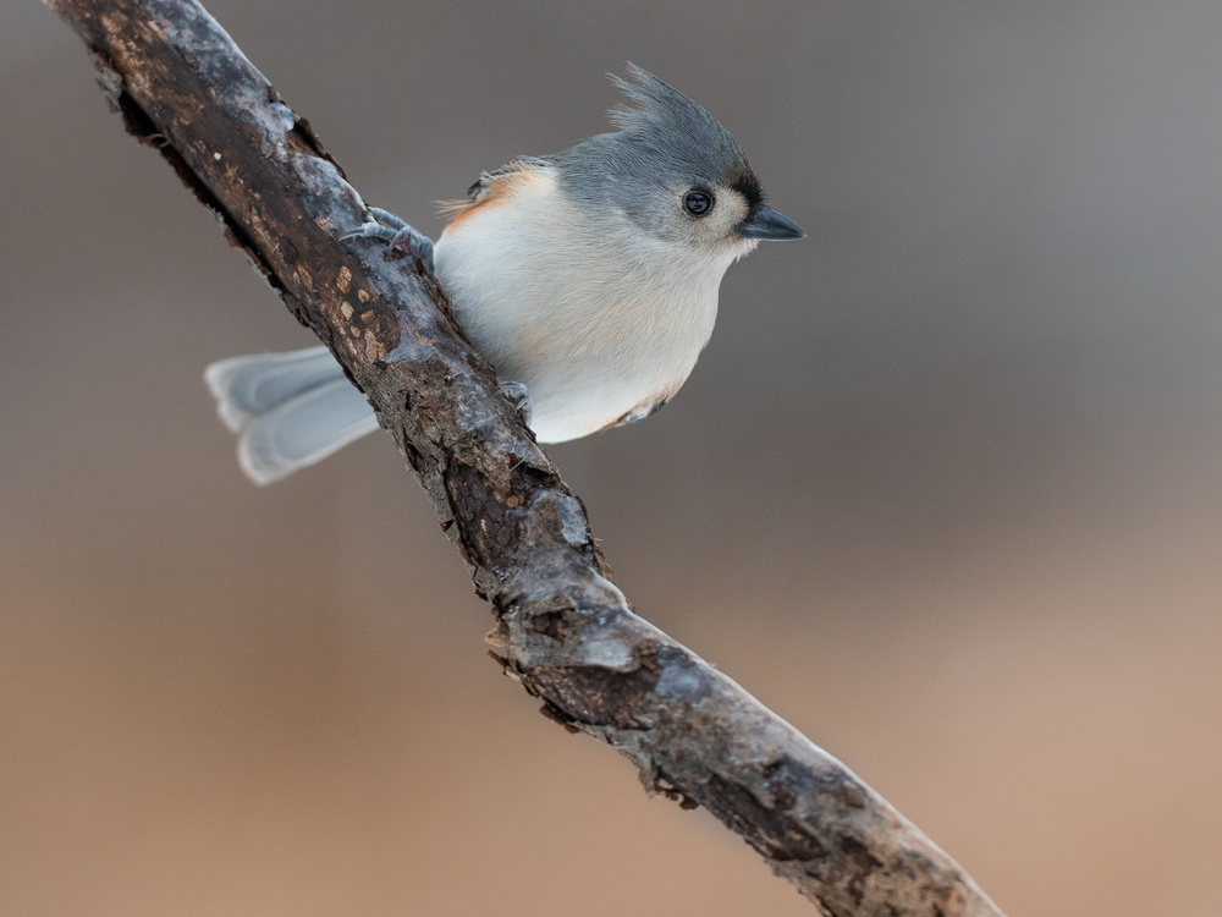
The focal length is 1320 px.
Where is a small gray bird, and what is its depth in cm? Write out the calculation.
Pixel: (551, 284)
Edge pixels: (238, 445), (752, 176)
Span in the image = √((752 - 238)² + (445 - 176)²) = 580 px
Real span ≈ 11.0 cm
Distance from the camera = focal length · real span / span in the image = 1320 · 11.0 / 580 = 25.0 cm
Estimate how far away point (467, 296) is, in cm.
24.0
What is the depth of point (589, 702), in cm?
19.4
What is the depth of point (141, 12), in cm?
21.4
